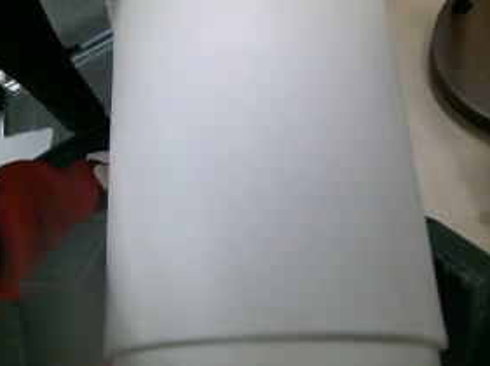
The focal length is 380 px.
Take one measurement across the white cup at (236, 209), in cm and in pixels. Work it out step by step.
Physical span ≈ 5.7 cm
Edges: (108, 209), (421, 209)
Apparent span = 421 − 108 = 313 px
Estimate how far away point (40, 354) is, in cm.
6.4
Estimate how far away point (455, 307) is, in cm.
6.9
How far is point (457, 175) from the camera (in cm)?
17.6
